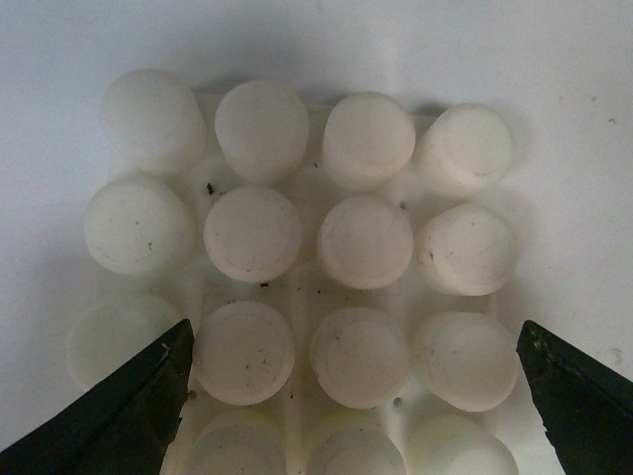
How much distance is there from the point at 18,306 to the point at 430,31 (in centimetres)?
17.8

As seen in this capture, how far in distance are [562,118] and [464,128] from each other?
6.7cm

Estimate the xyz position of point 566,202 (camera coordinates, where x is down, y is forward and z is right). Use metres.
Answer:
(-0.015, 0.147, 0.094)

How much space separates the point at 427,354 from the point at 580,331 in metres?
0.07

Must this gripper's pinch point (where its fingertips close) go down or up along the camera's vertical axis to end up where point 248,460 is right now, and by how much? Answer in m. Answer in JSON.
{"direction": "down", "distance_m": 0.030}

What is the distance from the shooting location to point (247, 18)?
0.489ft

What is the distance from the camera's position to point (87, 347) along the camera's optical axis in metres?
0.10

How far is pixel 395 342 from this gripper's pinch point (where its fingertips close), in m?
0.01

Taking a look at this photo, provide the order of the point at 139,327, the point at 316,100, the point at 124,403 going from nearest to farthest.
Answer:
the point at 124,403 < the point at 139,327 < the point at 316,100

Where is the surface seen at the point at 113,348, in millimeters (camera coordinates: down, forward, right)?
(27, 98, -51)

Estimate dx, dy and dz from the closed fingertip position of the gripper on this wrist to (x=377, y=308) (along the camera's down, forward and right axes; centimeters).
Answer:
(-0.2, 2.0, 1.1)

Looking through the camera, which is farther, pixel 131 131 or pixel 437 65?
pixel 437 65

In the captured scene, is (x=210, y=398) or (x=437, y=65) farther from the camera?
(x=437, y=65)

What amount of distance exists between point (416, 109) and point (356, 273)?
0.259 feet

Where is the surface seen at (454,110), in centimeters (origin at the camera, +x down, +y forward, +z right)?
(-3.9, 11.7, 4.1)

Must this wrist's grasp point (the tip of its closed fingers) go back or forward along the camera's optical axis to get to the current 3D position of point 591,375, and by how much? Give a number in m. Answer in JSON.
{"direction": "back", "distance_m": 0.023}

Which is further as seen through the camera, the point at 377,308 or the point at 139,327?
the point at 377,308

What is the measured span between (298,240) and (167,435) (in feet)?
0.18

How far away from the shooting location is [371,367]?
0.10m

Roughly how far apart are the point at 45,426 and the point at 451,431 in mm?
96

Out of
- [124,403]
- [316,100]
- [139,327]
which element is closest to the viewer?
[124,403]

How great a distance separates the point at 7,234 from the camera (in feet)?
0.41

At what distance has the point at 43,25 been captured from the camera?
140 millimetres

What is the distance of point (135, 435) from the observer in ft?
0.24

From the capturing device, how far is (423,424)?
0.378 feet

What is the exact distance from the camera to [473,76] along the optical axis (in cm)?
15.4

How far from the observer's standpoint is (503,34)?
6.23 inches
